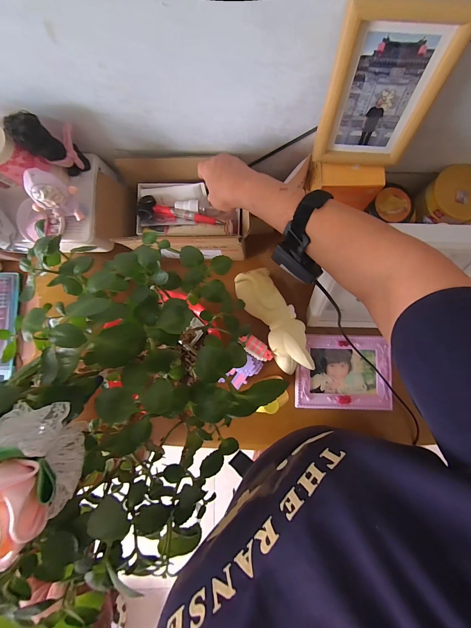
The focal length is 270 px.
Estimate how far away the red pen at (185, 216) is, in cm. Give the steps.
Edge pixels: (152, 209), (225, 223)
Actual size across the view ~ 12.8 cm
Apparent size = sqrt((225 - 152)**2 + (223 - 209)**2) = 74 px
Distance from the camera = focal length * actual size / apparent size = 270 * 12.8 / 74 = 46.7 cm
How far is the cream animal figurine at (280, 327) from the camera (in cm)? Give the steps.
Edge pixels: (250, 270), (309, 370)
Actual size across the view ~ 23.7 cm
Apparent size = sqrt((309 - 250)**2 + (370 - 270)**2) = 116 px
Distance from the camera = focal length * actual size / apparent size = 270 * 23.7 / 116 = 55.2 cm
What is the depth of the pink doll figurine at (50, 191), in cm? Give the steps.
Edge pixels: (24, 172), (83, 218)
Actual size across the view ~ 10.8 cm
Apparent size = sqrt((83 - 24)**2 + (218 - 172)**2) = 75 px
Distance from the camera = focal length * actual size / apparent size = 270 * 10.8 / 75 = 38.9 cm
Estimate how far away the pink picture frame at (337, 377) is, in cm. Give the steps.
Edge pixels: (295, 372), (392, 372)
Actual size across the view ~ 20.8 cm
Apparent size = 392 - 295 = 97 px
Distance from the camera = focal length * actual size / apparent size = 270 * 20.8 / 97 = 57.9 cm
